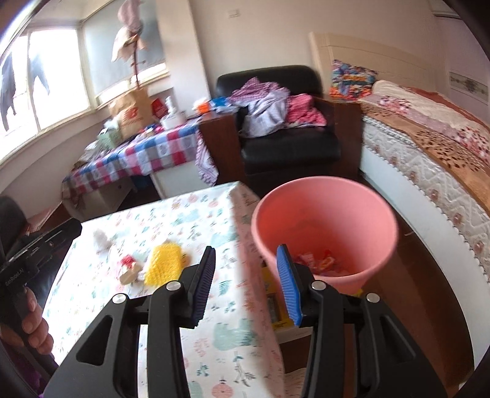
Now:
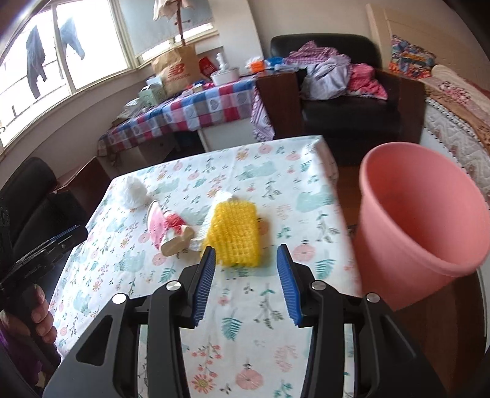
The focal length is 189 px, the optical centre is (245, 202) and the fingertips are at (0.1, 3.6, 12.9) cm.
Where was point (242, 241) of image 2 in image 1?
[170, 271]
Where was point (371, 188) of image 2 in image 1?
[259, 233]
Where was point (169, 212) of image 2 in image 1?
[124, 253]
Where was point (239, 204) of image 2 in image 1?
[169, 245]
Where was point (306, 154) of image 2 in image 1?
[222, 201]
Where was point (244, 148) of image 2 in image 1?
[177, 198]
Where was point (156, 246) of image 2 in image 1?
[116, 278]
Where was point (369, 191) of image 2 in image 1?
[257, 235]
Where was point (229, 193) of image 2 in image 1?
[165, 237]
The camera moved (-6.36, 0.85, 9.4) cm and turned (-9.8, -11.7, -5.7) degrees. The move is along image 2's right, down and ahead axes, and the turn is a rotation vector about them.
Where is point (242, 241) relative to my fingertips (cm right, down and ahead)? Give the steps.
Match in image 1: (170, 271)
Lens distortion: too large to triangulate
Estimated depth ≈ 19.6 cm
Right of the camera = (x − centre x) × depth / focal length = (242 − 245) × 19.6 / 189 = -0.3 cm
Down from the camera = (y − centre y) × depth / focal length = (241 − 202) × 19.6 / 189 = 4.0 cm
Offset = (right, down, depth) − fingertips = (-0.3, 4.0, 19.6) − (0.1, 3.6, 12.9) = (-0.4, 0.4, 6.7) cm
Between the fingers? no
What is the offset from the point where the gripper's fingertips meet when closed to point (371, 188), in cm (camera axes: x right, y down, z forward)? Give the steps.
Match in image 1: (259, 233)
Lens distortion: too large to triangulate
Estimated depth ≈ 16.8 cm
Right of the camera ≈ 13.3 cm
Down from the camera ≈ -1.4 cm
Offset = (right, down, depth) − fingertips = (13.3, -1.4, 16.8) − (0.1, 3.6, 12.9) = (13.2, -5.0, 3.9) cm
Between the fingers? no
